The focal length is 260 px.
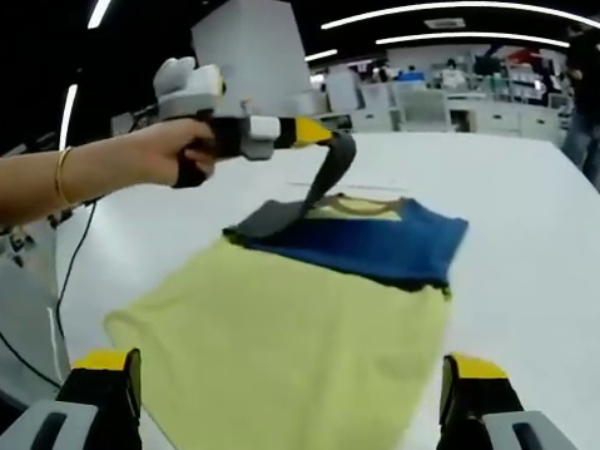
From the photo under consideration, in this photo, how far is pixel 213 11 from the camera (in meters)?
2.500

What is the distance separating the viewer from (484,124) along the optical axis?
1.689 meters

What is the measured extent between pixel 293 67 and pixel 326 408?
3.736 meters

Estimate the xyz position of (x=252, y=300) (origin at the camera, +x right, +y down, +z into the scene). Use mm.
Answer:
(-52, 83, 282)

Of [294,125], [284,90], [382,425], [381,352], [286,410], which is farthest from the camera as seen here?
[284,90]

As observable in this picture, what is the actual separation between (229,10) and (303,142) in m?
3.442

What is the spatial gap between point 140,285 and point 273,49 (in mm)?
3419

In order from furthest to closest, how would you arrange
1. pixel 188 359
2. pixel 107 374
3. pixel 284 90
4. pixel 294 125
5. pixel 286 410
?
1. pixel 284 90
2. pixel 294 125
3. pixel 188 359
4. pixel 286 410
5. pixel 107 374

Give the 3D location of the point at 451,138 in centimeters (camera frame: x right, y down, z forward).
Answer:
(51.9, -29.7, 77.0)

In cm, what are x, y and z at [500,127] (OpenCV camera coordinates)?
(163.0, -80.0, 159.8)

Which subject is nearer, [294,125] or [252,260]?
[294,125]

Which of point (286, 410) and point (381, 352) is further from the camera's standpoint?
point (381, 352)

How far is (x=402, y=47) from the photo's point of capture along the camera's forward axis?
510.3cm

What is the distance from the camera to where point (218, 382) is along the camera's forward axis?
0.188 m

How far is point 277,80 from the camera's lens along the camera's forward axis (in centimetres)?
297.9

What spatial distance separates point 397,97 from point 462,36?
15.676 ft

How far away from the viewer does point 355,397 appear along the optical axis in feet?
0.516

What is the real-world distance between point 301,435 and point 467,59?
691.7 cm

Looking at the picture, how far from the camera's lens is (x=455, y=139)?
745 mm

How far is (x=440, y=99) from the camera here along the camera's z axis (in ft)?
5.937

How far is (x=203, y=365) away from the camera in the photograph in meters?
0.207

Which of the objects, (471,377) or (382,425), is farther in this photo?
(382,425)

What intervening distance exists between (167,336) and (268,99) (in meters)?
3.150
